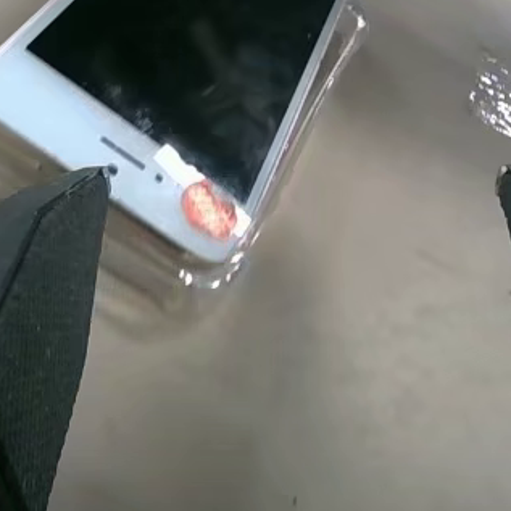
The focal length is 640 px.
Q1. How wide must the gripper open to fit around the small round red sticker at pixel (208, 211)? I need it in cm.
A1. 1.1 centimetres

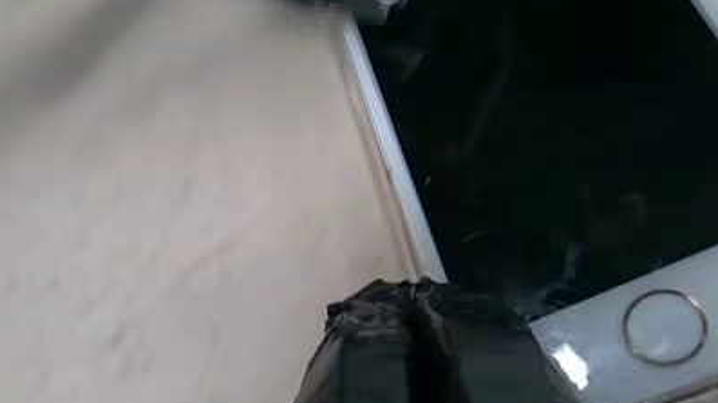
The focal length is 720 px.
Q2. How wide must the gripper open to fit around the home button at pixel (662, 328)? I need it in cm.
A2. 1.0 centimetres

